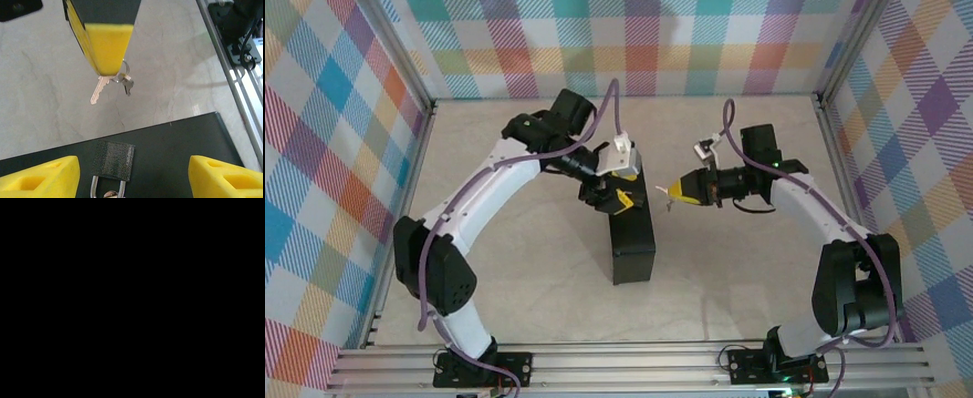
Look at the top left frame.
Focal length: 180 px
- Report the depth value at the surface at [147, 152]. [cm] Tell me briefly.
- About 15.3 cm.
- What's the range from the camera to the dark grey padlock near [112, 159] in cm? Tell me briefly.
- Somewhere near 14.2 cm.
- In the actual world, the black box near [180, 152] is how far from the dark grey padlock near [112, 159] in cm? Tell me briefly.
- Roughly 5.9 cm.
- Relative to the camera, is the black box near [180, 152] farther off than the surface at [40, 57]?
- No.
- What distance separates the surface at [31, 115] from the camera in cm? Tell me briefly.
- 35.3 cm, roughly.
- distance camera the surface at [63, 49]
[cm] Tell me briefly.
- Roughly 42.1 cm.
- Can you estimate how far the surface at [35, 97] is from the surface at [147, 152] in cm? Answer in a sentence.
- That's roughly 31.1 cm.
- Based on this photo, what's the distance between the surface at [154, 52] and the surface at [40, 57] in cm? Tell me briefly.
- Straight line: 26.8 cm.
